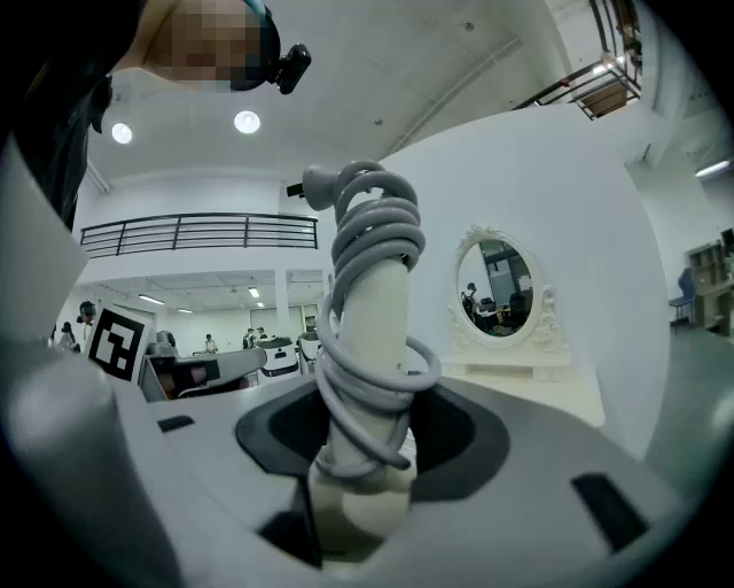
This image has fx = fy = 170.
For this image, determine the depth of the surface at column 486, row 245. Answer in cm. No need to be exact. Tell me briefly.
The surface at column 486, row 245 appears at a camera distance of 89 cm.
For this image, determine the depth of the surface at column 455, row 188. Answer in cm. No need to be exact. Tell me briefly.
The surface at column 455, row 188 appears at a camera distance of 101 cm.
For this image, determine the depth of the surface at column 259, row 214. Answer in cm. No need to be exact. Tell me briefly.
The surface at column 259, row 214 appears at a camera distance of 340 cm.
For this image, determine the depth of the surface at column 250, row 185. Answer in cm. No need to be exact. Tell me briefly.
The surface at column 250, row 185 appears at a camera distance of 349 cm.
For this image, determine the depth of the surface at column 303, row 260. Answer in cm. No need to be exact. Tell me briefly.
The surface at column 303, row 260 appears at a camera distance of 360 cm.
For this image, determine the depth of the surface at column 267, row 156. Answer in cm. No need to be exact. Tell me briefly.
The surface at column 267, row 156 appears at a camera distance of 326 cm.
